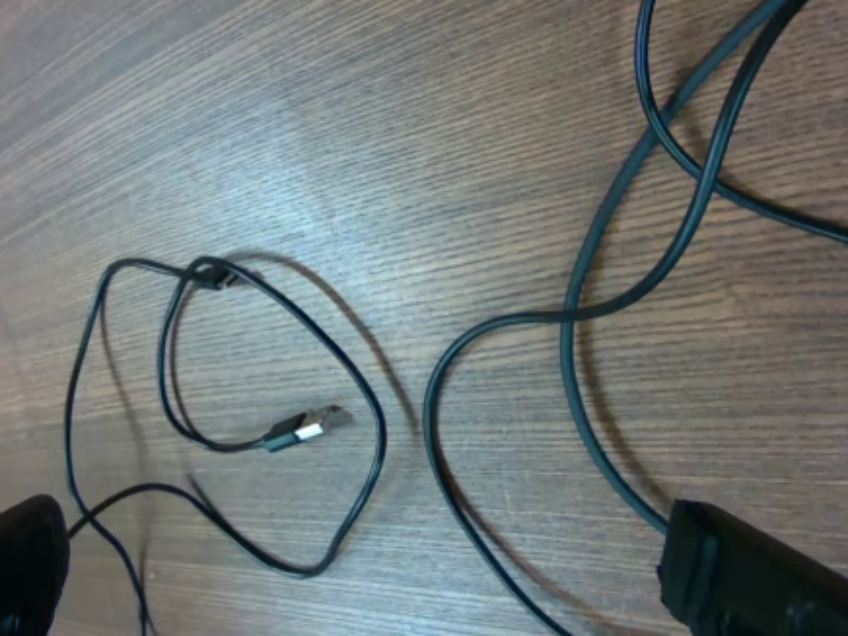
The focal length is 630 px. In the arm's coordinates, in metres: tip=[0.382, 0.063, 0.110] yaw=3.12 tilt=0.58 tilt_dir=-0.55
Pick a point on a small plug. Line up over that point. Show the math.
Small plug: at (306, 426)
Where the gripper would land: (561, 364)
Error right in the picture ≈ -0.098 m
Error up in the picture ≈ -0.038 m
Picture right, in the arm's axes = (cos(yaw), sin(yaw)) = (cos(3.12), sin(3.12)) = (-1.000, 0.022)
Picture up, in the arm's axes = (-sin(yaw), cos(yaw)) = (-0.022, -1.000)
Move = error right × picture right + error up × picture up = -0.098 × (-1.000, 0.022) + (-0.038) × (-0.022, -1.000) = (0.099, 0.036) m
Target = tip + move = (0.382, 0.063) + (0.099, 0.036) = (0.481, 0.099) m
Distance to move = √(0.099² + 0.036²) = 0.105 m
Lined up already (within 0.02 m)? 0.105 ≥ 0.02, so no
